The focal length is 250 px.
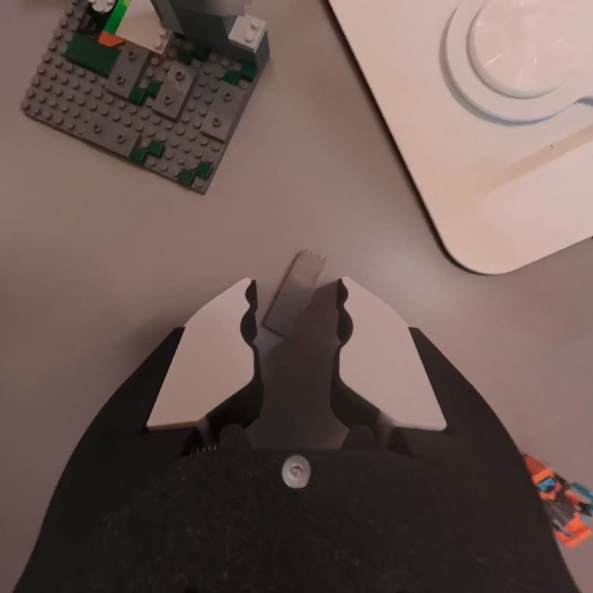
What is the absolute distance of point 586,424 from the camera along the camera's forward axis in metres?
0.142

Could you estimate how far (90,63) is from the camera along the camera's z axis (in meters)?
0.151

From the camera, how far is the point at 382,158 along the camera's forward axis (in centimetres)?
15.0

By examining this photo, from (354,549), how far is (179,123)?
0.201 metres

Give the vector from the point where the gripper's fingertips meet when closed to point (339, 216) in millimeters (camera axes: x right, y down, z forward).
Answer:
(26, -40, 7)

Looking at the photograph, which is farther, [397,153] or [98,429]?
[397,153]

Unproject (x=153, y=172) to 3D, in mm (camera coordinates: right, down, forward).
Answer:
(-90, -77, 156)

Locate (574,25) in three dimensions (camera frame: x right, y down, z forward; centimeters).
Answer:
(15.1, -14.7, 13.5)

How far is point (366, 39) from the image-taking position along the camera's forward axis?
0.148 meters

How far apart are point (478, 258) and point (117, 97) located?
23.8 centimetres

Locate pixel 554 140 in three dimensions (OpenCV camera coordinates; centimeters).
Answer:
(14.8, -8.9, 14.2)

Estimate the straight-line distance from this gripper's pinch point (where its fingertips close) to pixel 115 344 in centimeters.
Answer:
11.9

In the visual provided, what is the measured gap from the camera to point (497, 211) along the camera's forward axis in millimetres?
143

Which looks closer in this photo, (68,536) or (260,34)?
(68,536)

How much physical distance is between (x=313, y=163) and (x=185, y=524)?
0.543ft

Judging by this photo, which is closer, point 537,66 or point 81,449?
point 81,449

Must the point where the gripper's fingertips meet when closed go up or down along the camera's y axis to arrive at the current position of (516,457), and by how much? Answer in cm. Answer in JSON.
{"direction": "down", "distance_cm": 4.4}

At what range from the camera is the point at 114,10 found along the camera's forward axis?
0.151 metres

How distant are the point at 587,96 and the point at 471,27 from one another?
0.075 metres

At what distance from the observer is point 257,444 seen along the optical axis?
5.87 inches

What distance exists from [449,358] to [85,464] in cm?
16.4

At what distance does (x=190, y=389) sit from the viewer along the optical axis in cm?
7.0

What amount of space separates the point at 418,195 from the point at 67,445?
0.263 metres

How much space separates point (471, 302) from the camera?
0.480 feet

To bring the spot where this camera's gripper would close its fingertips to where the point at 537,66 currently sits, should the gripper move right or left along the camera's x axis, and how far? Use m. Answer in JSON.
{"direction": "right", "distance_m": 0.132}
